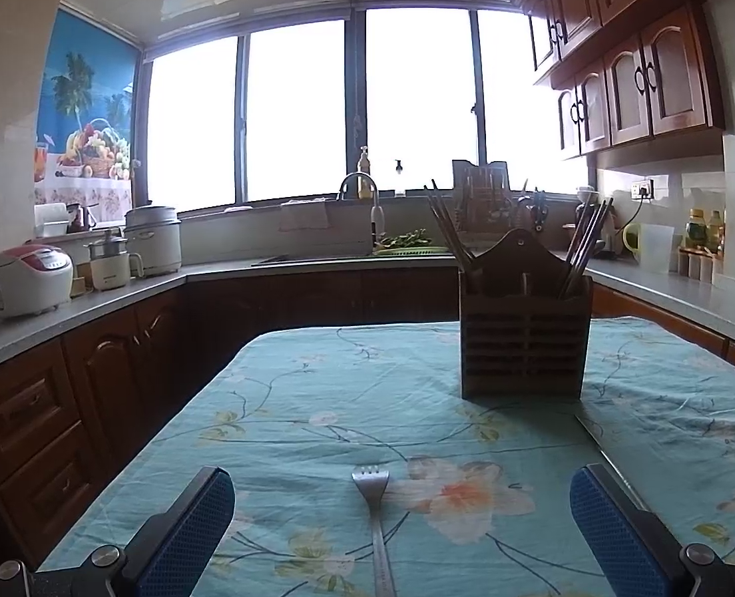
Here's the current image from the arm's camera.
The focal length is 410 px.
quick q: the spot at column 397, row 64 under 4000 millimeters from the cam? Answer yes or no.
Yes
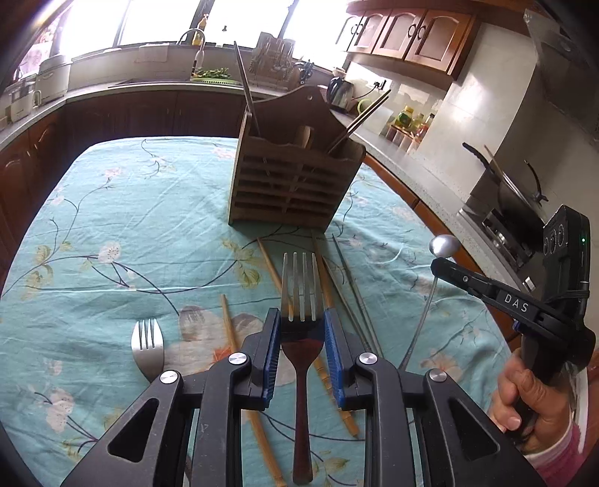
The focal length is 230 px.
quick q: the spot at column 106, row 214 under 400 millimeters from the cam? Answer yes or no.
Yes
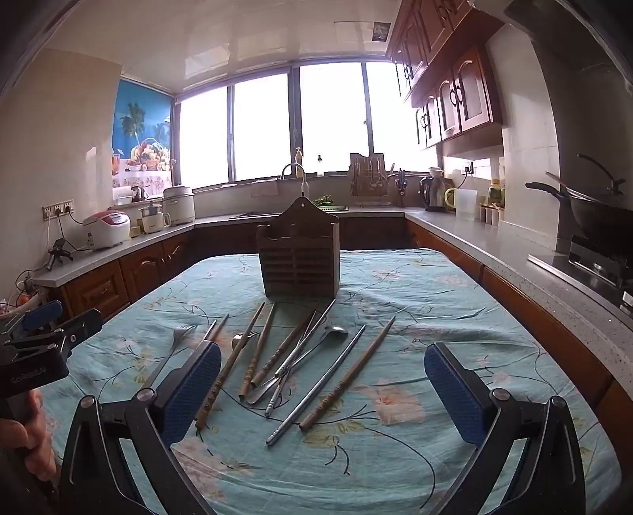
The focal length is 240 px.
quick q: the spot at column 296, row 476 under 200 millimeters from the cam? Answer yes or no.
Yes
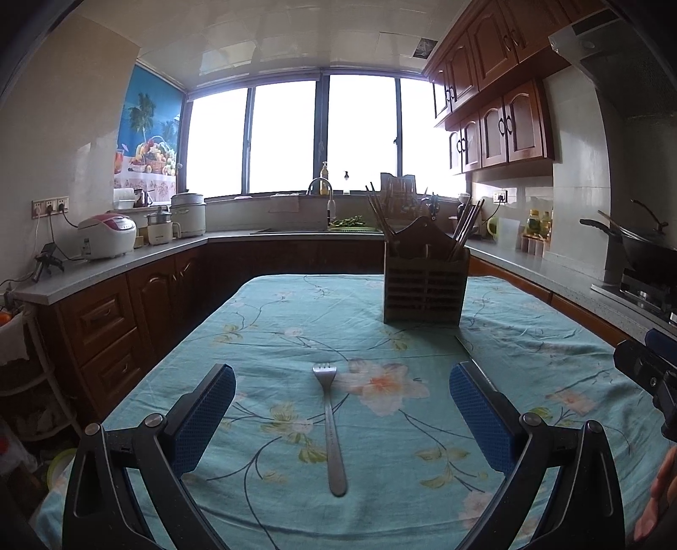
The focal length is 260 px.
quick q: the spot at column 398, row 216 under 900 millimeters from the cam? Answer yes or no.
No
